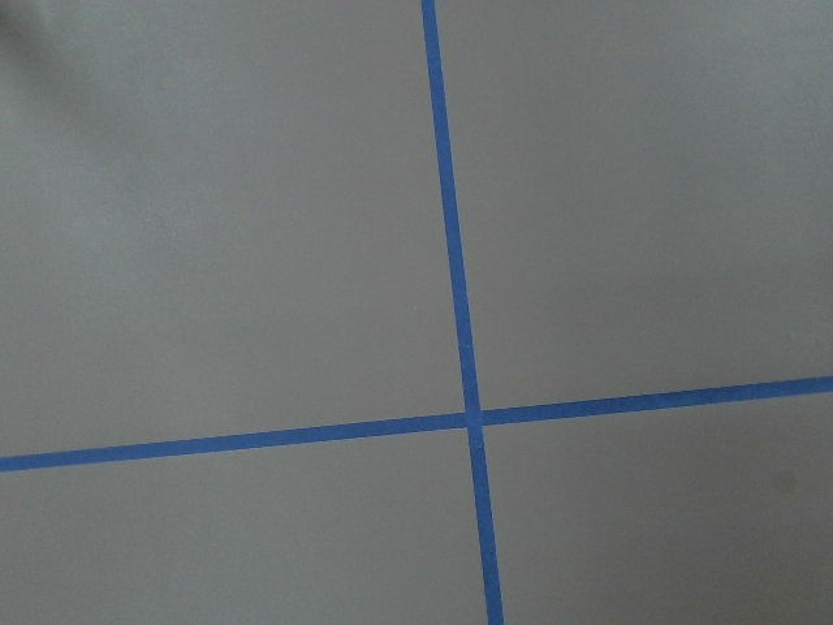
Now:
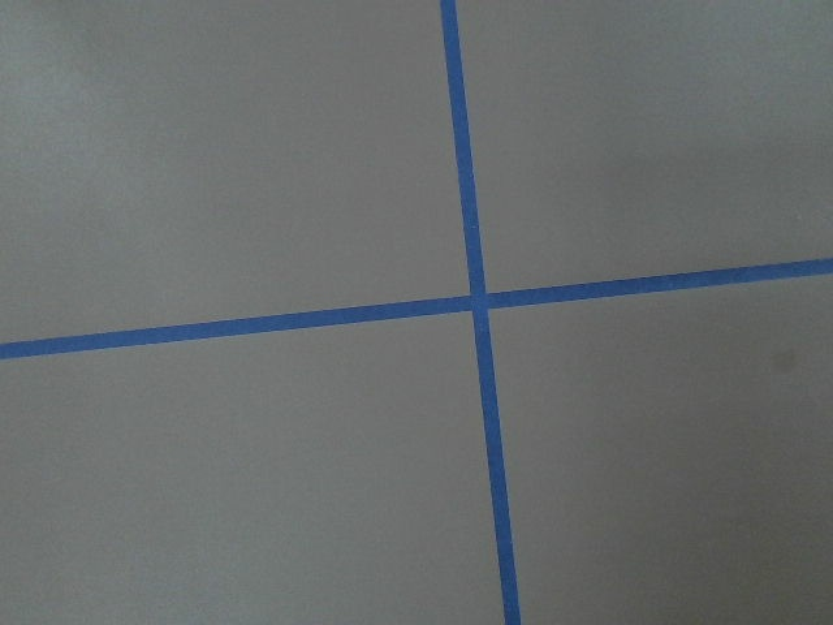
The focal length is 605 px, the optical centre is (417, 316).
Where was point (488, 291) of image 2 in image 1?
[482, 408]
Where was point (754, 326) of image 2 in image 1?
[750, 445]
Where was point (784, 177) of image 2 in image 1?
[773, 297]
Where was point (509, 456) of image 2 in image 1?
[504, 574]
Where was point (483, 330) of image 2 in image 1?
[478, 446]
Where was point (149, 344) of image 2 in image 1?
[167, 456]
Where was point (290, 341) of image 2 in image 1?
[296, 455]
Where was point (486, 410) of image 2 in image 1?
[481, 527]
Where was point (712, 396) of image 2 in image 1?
[710, 517]
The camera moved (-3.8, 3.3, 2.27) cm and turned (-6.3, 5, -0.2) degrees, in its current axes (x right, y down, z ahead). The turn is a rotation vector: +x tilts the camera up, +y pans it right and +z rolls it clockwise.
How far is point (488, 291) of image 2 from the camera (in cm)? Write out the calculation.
Same point in image 1: (482, 408)
Lens distortion: small
With the camera's turn undone = (482, 408) rotated by (6.3, -5, 0.2) degrees = (428, 341)
Shift in x = 428 - 488 = -60 px
Pixels from centre = 428 - 417 = 11 px
Depth = (focal length · move right - pixels from centre · move ahead) / shift = (605 · (-3.8) - 11 · 2.27) / (-60) = (-2299 - 24.97) / (-60) = -2323.97 / (-60) = 38.7 cm
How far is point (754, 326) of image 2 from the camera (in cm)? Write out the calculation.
Same point in image 1: (750, 445)
Lens distortion: small
With the camera's turn undone = (750, 445) rotated by (6.3, -5, 0.2) degrees = (679, 374)
Shift in x = 679 - 754 = -75 px
Pixels from centre = 679 - 417 = 262 px
Depth = (focal length · move right - pixels from centre · move ahead) / shift = (605 · (-3.8) - 262 · 2.27) / (-75) = (-2299 - 594.74) / (-75) = -2893.74 / (-75) = 38.6 cm
